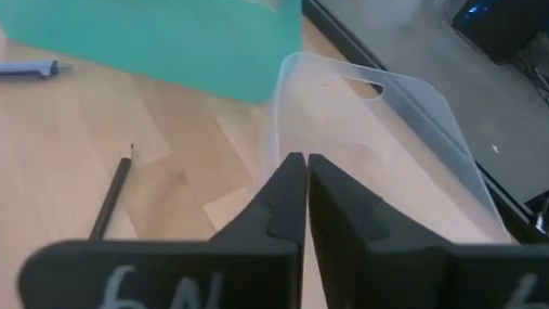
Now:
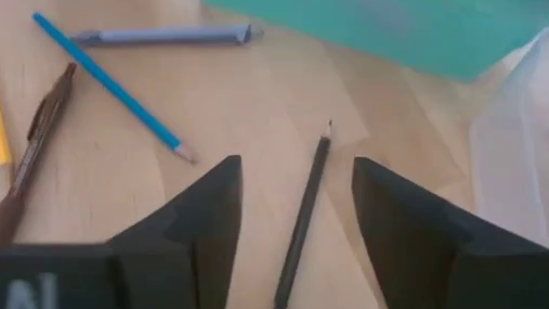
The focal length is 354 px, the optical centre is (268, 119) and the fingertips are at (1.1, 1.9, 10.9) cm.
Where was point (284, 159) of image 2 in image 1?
[82, 183]
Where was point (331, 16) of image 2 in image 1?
[135, 51]
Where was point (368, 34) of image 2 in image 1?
[170, 65]
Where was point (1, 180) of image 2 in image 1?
out of view
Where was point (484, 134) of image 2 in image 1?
[263, 142]
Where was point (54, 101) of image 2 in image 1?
out of view
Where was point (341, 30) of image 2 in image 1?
[146, 63]
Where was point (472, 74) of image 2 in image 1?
[261, 96]
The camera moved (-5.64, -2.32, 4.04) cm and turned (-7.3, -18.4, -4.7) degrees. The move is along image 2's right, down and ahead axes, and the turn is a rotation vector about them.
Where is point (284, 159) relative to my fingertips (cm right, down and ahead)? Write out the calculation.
Match in image 1: (82, 183)
Lens distortion: small
Without the rotation = (82, 183) rotated by (7.3, 18.4, 4.7) degrees = (209, 123)
Shift in x = 209 - 284 = -75 px
Pixels from centre = 209 - 268 = -59 px
Depth = (focal length × move right - pixels from centre × move ahead) / shift = (354 × (-5.64) - (-59) × 4.04) / (-75) = (-1996.56 - (-238.36)) / (-75) = -1758.2 / (-75) = 23.4 cm
Right of the camera = (x - centre x) × depth / focal length = (284 - 268) × 23.4 / 354 = 1.1 cm
Down from the camera = (y - centre y) × depth / focal length = (159 - 119) × 23.4 / 354 = 2.6 cm
Offset = (right, down, depth) - fingertips = (1.1, 2.6, 23.4) - (1.1, 1.9, 10.9) = (0.0, 0.7, 12.5) cm
Is that point where the fingertips would close? no
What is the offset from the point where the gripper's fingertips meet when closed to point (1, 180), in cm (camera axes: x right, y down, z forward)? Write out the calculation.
Match in image 1: out of view, so can't triangulate
Depth ≈ 20.7 cm
Right of the camera ≈ -15.8 cm
Down from the camera ≈ 3.6 cm
Offset = (right, down, depth) - fingertips = (-15.8, 3.6, 20.7) - (1.1, 1.9, 10.9) = (-16.9, 1.7, 9.8) cm
Is that point where the fingertips would close? no
